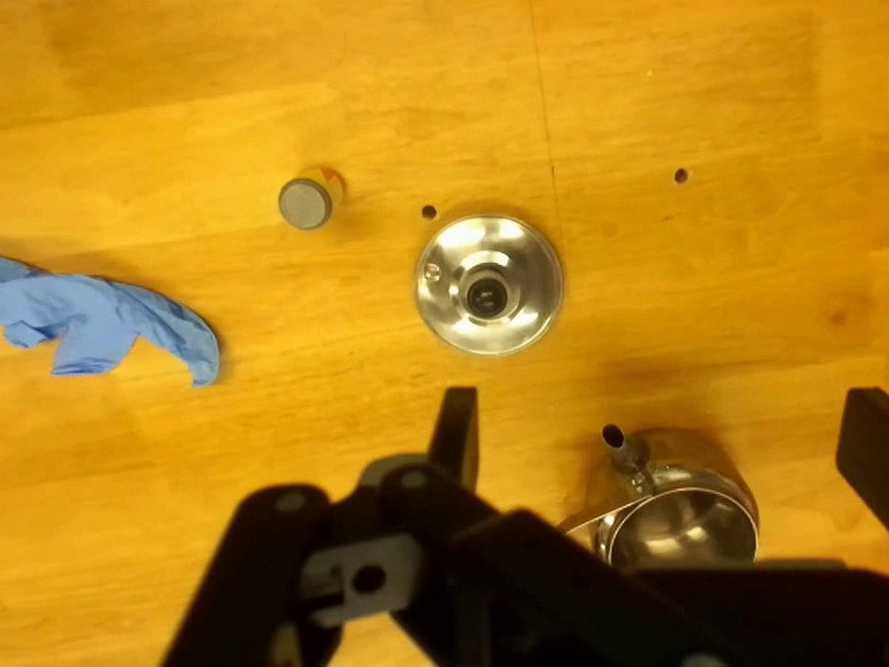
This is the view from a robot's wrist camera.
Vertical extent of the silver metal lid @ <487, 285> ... 30 millimeters.
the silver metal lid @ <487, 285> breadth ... 93 millimeters.
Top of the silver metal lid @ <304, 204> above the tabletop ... 57 millimeters.
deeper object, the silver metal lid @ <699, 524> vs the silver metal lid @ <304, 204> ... The silver metal lid @ <699, 524>.
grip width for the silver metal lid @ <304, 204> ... 28 millimeters.
